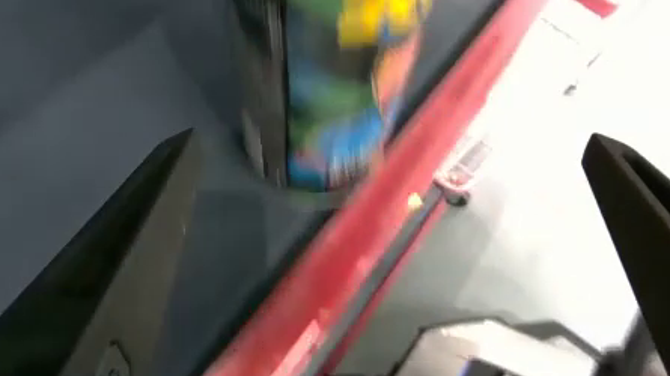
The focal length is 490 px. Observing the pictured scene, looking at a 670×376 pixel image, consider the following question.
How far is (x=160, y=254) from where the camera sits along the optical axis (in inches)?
4.04

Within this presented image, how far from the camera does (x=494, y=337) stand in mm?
923

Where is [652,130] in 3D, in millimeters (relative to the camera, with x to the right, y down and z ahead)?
(990, -179, 1464)

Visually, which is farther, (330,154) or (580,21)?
(580,21)

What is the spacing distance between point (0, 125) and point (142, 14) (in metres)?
0.088

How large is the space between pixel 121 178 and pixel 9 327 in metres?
0.160

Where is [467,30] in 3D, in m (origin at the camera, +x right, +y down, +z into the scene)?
(0.076, -0.089, 0.272)

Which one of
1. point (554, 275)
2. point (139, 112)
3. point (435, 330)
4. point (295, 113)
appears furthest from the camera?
point (554, 275)

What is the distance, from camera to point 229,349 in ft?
0.660

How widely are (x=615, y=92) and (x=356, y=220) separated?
1580mm

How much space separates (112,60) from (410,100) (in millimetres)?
153

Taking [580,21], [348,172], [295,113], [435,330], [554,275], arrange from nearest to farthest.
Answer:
1. [295,113]
2. [348,172]
3. [580,21]
4. [435,330]
5. [554,275]

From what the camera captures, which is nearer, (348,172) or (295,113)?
(295,113)

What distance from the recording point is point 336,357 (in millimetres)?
1062

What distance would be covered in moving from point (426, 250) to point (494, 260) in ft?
0.586

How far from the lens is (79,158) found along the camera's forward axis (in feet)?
0.752

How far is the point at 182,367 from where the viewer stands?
0.197 meters

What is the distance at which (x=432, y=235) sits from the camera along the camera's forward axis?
1226mm

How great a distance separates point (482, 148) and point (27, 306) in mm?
1313

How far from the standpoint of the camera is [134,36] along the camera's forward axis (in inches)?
10.15

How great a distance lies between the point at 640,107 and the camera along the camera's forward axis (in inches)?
58.77

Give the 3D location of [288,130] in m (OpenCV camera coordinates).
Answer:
(-0.016, -0.021, 0.175)

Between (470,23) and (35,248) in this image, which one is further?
(470,23)
